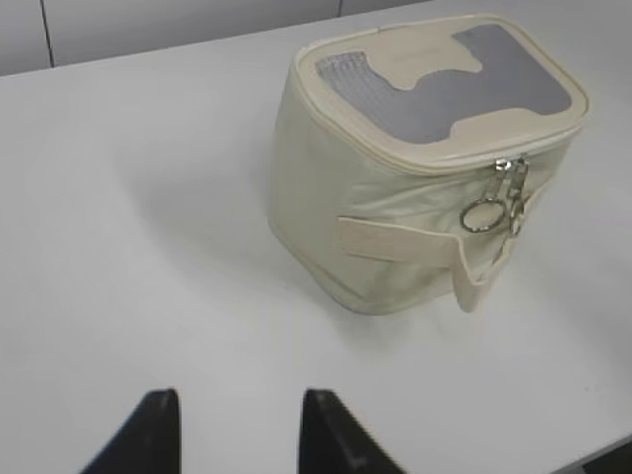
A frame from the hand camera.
Input: Tell me the width of the bag in the real world.
Output: 17.7 cm
Input: What depth does the camera see the bag at?
Output: 36.8 cm
